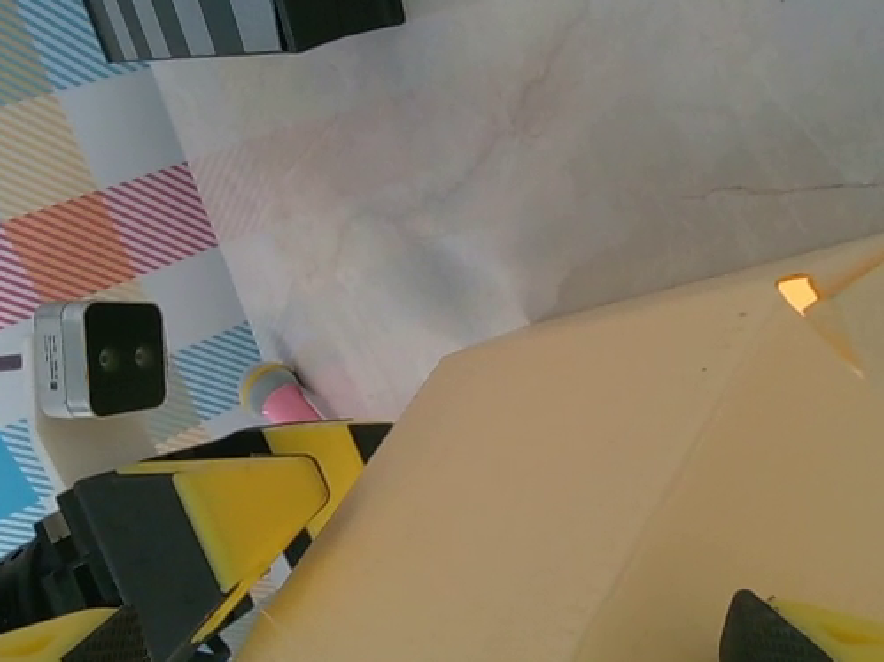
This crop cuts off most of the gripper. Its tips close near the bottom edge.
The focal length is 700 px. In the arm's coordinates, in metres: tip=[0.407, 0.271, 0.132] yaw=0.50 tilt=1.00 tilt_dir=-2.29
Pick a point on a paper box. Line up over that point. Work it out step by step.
Paper box: pixel (495, 631)
Spot straight below the gripper: (612, 520)
Offset right in the image ≈ -0.003 m
Offset up in the image ≈ -0.019 m
Image right, in the arm's axes = (cos(yaw), sin(yaw)) = (cos(0.50), sin(0.50)) = (0.878, 0.479)
Image up, in the arm's axes = (-sin(yaw), cos(yaw)) = (-0.479, 0.878)
Move = offset right × image right + offset up × image up = -0.003 × (0.878, 0.479) + (-0.019) × (-0.479, 0.878) = (0.006, -0.018) m
Target = tip + move = (0.407, 0.271) + (0.006, -0.018) = (0.413, 0.253) m
Distance to move = √(0.006² + (-0.018)²) = 0.019 m
Lined up before moving (within 0.02 m)? 0.019 < 0.02, so yes
